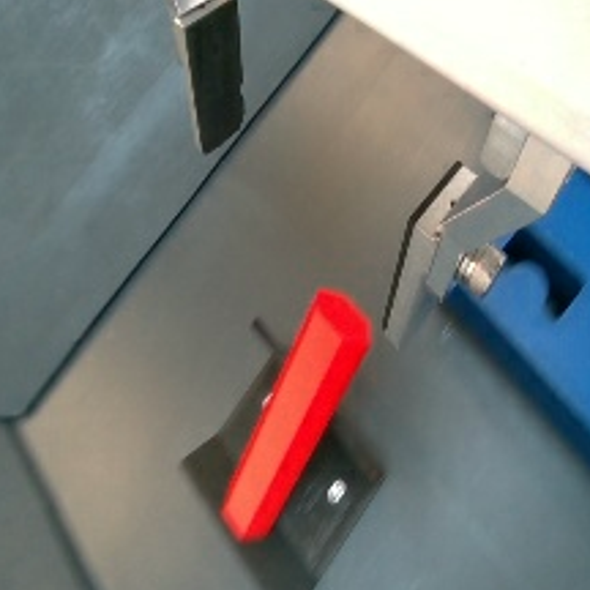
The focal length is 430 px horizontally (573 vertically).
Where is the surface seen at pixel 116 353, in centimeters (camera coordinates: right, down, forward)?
(-17.4, 4.3, 40.8)

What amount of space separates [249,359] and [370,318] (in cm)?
10.9

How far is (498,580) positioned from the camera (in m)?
0.306

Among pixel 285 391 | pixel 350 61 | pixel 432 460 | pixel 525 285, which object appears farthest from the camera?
pixel 350 61

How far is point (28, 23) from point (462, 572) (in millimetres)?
482

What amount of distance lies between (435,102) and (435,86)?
1.4 cm

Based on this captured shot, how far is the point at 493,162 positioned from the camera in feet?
0.331

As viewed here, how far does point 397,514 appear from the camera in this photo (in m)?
0.329

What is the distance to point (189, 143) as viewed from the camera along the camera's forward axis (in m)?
0.417

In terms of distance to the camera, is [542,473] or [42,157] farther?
[42,157]

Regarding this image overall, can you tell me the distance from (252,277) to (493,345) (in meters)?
0.208

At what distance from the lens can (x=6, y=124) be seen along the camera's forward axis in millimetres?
362

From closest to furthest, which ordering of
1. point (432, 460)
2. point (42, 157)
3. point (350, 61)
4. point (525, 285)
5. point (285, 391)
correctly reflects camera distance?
point (285, 391) < point (525, 285) < point (432, 460) < point (42, 157) < point (350, 61)

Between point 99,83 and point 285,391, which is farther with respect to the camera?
point 99,83

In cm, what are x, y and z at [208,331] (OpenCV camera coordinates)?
(-8.0, 2.6, 39.5)

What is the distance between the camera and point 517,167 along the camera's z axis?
0.094 meters

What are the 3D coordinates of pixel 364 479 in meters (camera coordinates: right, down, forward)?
(0.054, 0.107, 0.332)

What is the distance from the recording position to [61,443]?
397 mm

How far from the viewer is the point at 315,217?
402 millimetres

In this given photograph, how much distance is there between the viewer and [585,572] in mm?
298

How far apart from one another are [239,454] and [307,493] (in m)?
0.062

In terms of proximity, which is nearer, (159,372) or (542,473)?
(542,473)

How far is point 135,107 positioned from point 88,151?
0.053 meters
